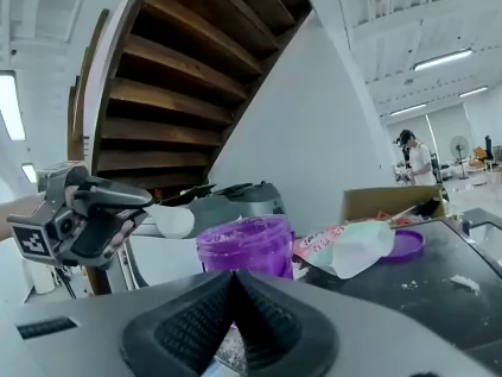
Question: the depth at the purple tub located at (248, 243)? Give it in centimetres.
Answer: 23.8 centimetres

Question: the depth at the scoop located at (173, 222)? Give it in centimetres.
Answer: 20.5 centimetres

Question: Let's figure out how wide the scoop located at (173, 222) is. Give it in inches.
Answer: 2.0 inches

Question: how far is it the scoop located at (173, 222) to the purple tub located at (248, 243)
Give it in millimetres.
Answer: 103 millimetres

